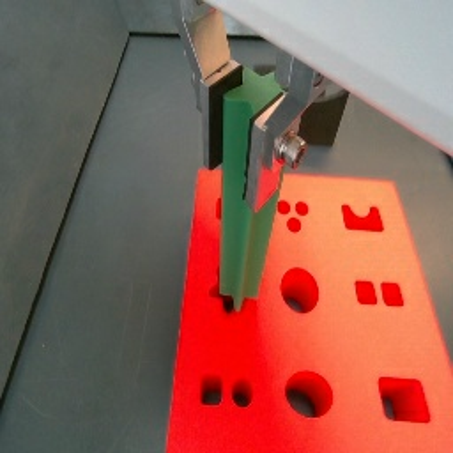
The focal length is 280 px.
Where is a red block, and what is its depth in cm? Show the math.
Pixel: (340, 347)
Opposite edges: (183, 312), (432, 312)
Size in pixels = 432 - 183 = 249 px
Physical size: about 22.8 cm
Distance = focal length * physical size / size in pixels = 280 * 22.8 / 249 = 25.6 cm
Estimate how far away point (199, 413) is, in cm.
21.4
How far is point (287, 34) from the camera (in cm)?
7.4
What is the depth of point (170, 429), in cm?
20.9
